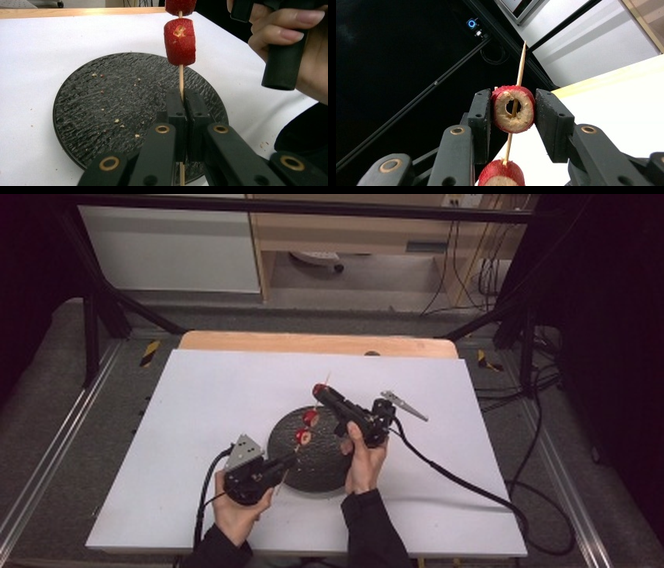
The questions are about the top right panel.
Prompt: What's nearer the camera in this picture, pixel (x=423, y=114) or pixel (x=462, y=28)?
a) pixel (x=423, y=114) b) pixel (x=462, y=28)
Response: a

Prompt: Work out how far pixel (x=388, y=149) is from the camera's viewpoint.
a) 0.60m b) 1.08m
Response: b

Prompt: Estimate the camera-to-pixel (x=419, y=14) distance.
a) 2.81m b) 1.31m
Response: b

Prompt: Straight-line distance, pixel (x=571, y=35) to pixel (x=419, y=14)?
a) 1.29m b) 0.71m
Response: a

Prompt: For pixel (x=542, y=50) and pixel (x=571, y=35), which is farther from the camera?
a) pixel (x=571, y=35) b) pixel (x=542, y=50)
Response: b

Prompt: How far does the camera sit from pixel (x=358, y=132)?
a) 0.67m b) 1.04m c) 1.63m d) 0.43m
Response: b

